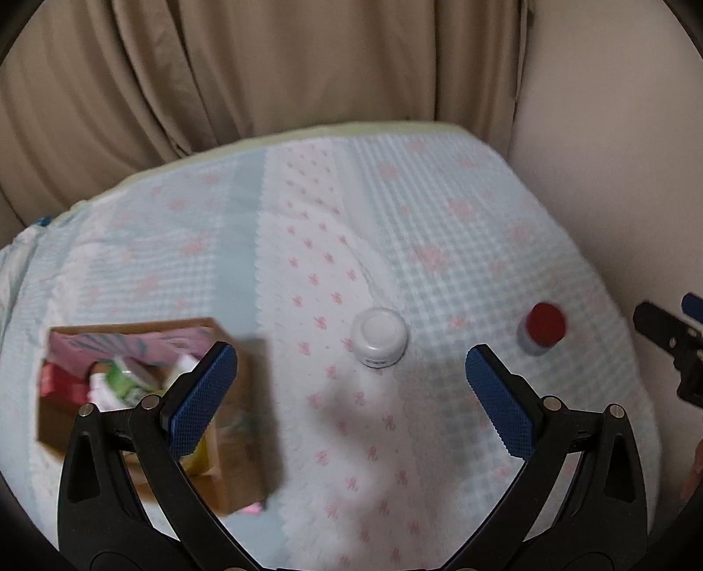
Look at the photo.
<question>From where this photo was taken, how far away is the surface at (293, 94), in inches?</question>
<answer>Somewhere near 20.6 in.</answer>
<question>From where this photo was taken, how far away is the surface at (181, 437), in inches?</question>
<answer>Somewhere near 2.5 in.</answer>
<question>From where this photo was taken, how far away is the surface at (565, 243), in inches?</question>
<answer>Somewhere near 14.5 in.</answer>
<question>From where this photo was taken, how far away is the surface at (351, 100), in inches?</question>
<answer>Somewhere near 21.7 in.</answer>
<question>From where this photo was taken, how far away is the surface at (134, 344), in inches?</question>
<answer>Somewhere near 8.7 in.</answer>
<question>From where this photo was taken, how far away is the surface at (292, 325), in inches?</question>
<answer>Somewhere near 12.1 in.</answer>
